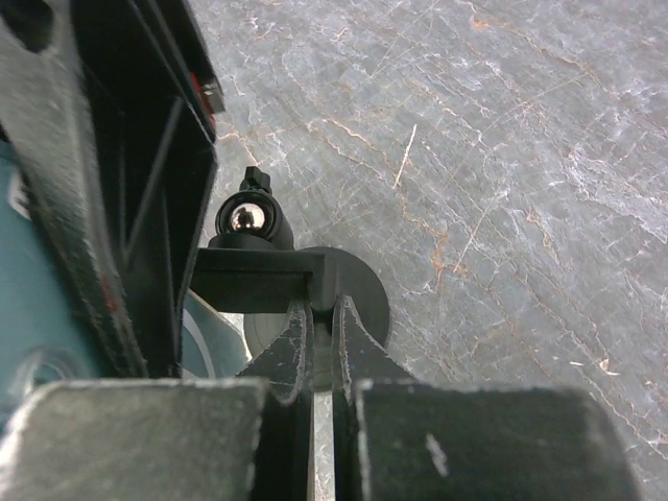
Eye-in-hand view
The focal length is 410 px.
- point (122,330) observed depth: 3.2 inches.
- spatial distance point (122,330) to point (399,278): 10.2 inches.
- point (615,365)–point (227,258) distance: 10.8 inches.
